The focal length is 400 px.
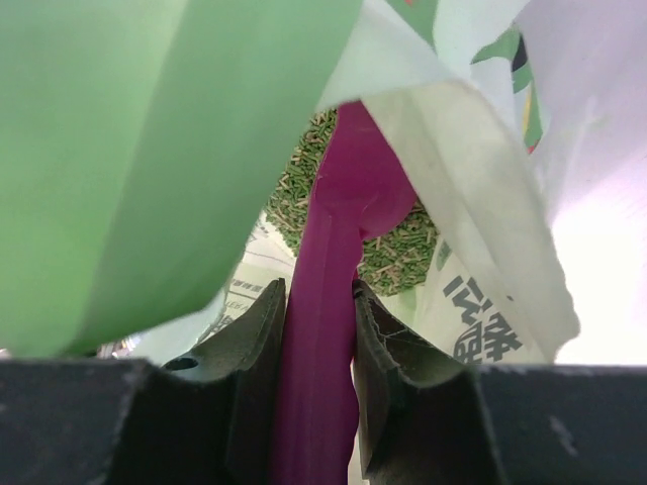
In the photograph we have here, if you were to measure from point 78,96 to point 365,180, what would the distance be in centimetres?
11.6

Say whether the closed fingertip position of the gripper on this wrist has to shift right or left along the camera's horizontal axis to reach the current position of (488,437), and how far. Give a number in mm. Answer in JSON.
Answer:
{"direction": "right", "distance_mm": 16}

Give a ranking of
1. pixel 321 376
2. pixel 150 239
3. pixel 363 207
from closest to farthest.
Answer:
pixel 150 239
pixel 321 376
pixel 363 207

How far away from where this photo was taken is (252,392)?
7.6 centimetres

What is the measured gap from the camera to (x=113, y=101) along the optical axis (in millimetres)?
66

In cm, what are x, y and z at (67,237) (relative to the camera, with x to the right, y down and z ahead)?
(-4.2, -0.1, 6.5)

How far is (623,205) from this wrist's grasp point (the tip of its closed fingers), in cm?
19.0

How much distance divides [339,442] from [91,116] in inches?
3.47

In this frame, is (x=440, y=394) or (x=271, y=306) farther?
(x=271, y=306)

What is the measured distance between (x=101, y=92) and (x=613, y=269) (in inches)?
10.68

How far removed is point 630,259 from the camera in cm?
22.5

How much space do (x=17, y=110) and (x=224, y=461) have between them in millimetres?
63

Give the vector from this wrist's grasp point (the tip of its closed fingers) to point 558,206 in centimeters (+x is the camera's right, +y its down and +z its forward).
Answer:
(14.6, -4.0, 9.1)

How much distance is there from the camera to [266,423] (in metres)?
0.095

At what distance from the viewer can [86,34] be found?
61mm

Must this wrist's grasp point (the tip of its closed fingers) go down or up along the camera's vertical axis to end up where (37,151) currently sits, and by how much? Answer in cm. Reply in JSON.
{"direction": "up", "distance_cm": 3.2}

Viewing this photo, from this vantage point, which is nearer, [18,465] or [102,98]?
[18,465]

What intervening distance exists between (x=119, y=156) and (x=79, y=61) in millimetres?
15

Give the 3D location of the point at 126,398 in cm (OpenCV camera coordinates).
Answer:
(-1.8, 1.4, 3.5)

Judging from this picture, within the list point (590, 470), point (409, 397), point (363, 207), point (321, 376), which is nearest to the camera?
point (590, 470)

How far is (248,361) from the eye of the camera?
0.078 meters

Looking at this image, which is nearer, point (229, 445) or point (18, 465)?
point (18, 465)

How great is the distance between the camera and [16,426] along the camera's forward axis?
3.1 cm

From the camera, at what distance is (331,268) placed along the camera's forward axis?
0.133 metres

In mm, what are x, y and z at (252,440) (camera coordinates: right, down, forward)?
(-14, 39, 77)

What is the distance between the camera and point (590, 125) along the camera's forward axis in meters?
0.220

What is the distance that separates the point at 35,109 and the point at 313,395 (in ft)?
0.275
